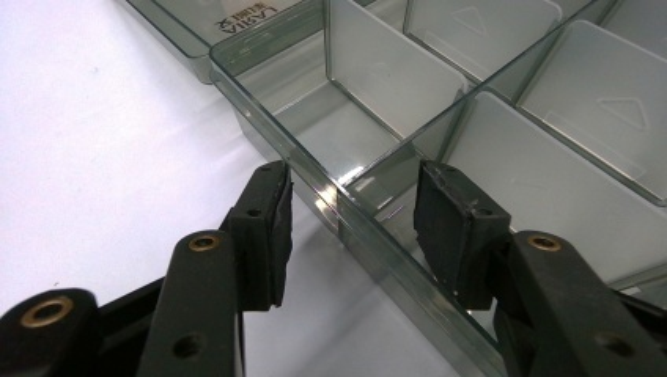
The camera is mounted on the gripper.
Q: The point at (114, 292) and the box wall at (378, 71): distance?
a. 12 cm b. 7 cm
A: a
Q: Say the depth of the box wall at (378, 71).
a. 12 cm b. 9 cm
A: a
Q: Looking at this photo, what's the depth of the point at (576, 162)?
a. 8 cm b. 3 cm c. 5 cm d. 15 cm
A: a
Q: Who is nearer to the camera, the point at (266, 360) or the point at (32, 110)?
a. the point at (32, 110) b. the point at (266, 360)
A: b
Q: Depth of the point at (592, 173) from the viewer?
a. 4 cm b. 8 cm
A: b
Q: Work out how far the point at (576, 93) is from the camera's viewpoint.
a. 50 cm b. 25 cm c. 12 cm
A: c
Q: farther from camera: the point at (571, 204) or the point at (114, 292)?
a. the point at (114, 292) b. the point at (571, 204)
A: a
